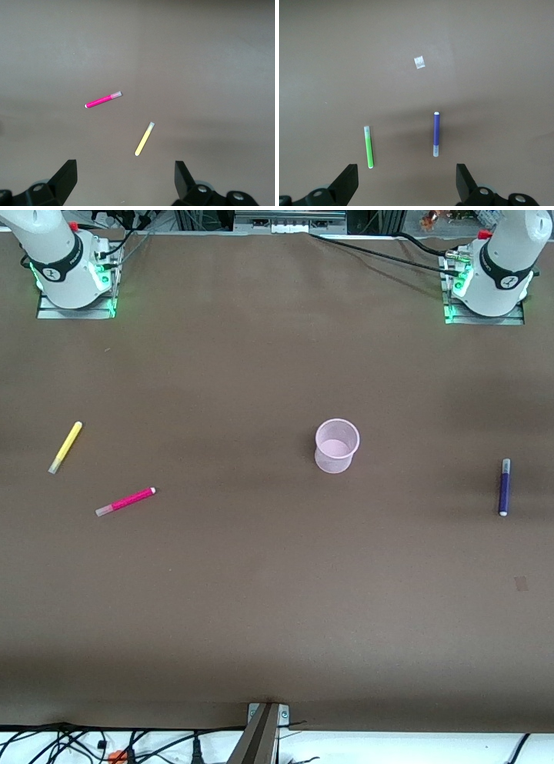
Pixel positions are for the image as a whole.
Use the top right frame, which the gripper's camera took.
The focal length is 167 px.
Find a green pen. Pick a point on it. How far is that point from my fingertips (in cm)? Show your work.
Where the fingertips would meet: at (407, 167), depth: about 16.4 cm
Green pen: at (369, 147), depth: about 50.5 cm
Forward = object depth - fingertip depth = 50.5 - 16.4 = 34.1 cm
Right of the fingertips: about -13.8 cm
Down from the fingertips: about 6.9 cm
Distance = sqrt(forward^2 + right^2 + down^2) = sqrt(34.1^2 + (-13.8)^2 + 6.9^2) = 37.4 cm
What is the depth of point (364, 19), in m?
0.452
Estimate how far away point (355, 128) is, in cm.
50.4
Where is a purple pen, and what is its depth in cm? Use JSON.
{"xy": [436, 134], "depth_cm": 48.0}
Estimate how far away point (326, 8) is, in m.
0.455
